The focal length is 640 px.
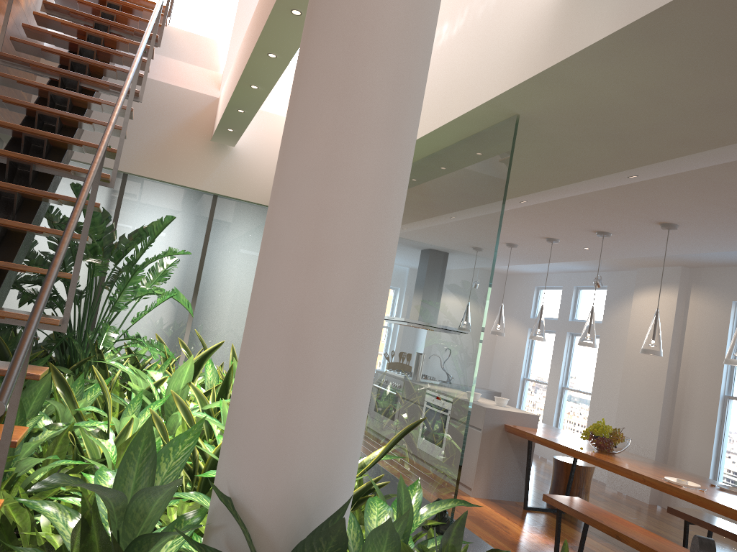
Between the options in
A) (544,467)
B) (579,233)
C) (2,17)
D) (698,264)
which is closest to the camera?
(2,17)

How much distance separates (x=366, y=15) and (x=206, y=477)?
1.67m

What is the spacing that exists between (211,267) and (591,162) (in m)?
3.62

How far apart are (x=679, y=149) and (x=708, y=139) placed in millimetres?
157

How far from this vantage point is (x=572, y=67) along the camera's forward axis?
6.60 ft

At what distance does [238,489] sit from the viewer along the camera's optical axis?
1377mm

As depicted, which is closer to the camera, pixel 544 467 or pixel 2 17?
pixel 2 17

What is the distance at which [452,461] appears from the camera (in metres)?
2.41

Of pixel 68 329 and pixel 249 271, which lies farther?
pixel 249 271

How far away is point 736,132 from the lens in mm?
2277

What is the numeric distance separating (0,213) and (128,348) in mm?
1767

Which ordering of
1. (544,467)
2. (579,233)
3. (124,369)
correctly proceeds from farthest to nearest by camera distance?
(544,467), (579,233), (124,369)

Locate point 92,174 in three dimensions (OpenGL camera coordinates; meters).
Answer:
(-0.92, 0.34, -2.13)

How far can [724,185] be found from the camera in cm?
368

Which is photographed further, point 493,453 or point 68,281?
point 493,453

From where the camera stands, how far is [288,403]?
137cm

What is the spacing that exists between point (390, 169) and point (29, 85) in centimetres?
286

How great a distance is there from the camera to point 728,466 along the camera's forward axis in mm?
6498

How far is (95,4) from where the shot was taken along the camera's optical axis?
4.68m

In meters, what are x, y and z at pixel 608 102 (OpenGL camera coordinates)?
(0.83, 0.60, -2.22)

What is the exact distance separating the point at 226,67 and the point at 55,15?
1.47m

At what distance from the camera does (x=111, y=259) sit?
14.2ft

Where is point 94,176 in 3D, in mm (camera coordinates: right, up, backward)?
(-916, 333, -2134)
